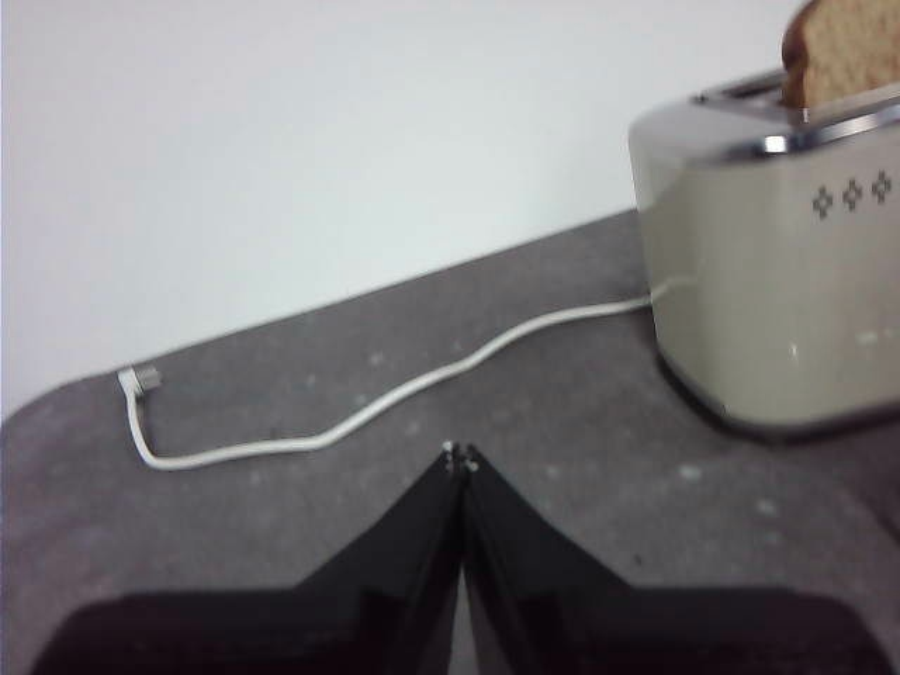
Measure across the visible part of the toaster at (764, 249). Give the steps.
True span ≈ 21.9 cm
Edges: (764, 73), (764, 429)
Apparent span = 429 - 73 = 356 px
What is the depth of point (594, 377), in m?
0.477
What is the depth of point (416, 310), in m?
0.681
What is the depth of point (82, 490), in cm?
53.2
